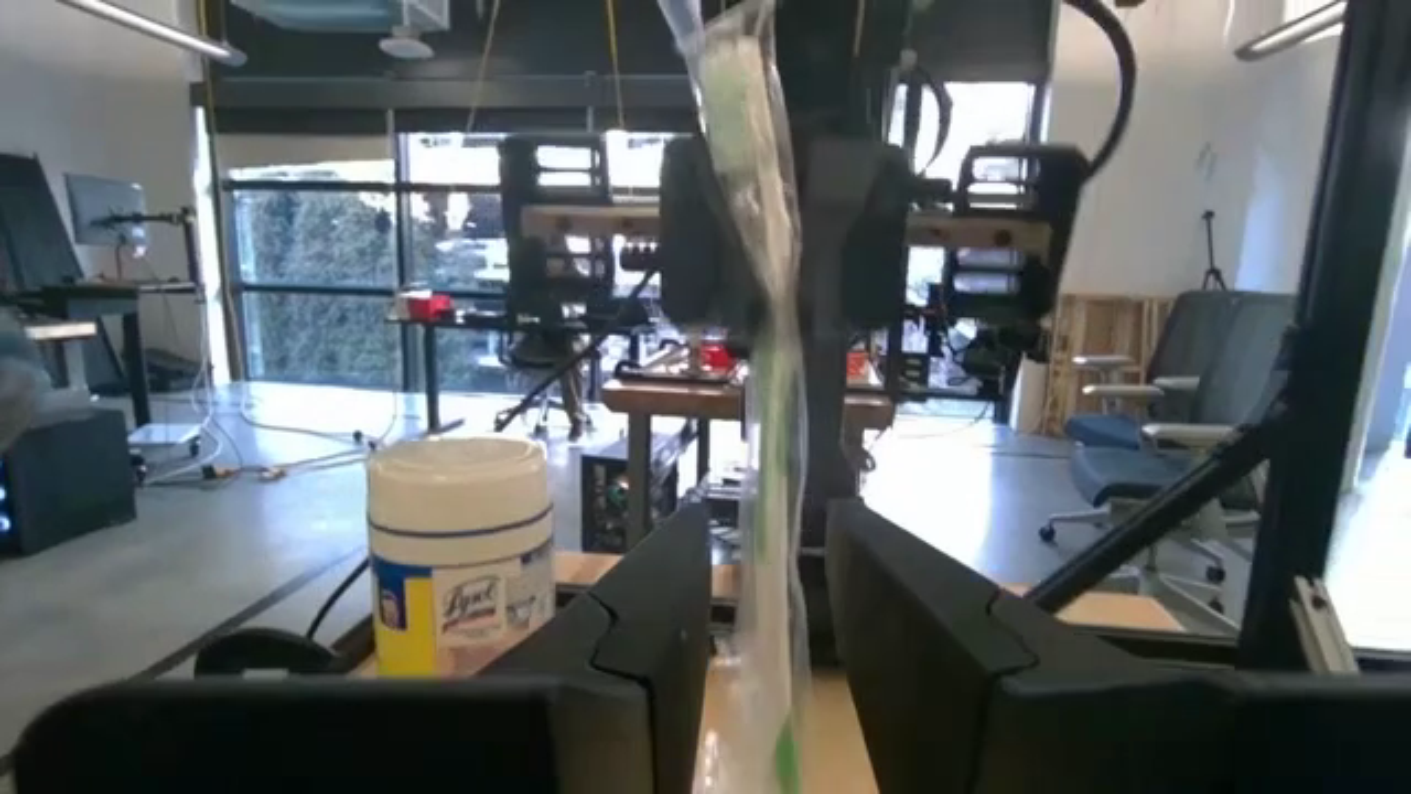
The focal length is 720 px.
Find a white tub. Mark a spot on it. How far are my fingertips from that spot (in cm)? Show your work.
Where the fingertips would meet: at (776, 528), depth ≈ 11.0 cm
White tub: at (459, 550), depth ≈ 39.0 cm
Forward = object depth - fingertip depth = 39.0 - 11.0 = 28.0 cm
Right of the fingertips ≈ -14.7 cm
Down from the fingertips ≈ 6.1 cm
Total distance = √(forward² + right² + down²) = √(28.0² + (-14.7)² + 6.1²) = 32.2 cm
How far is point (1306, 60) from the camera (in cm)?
360.6
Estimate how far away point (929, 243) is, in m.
0.225
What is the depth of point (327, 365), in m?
4.846
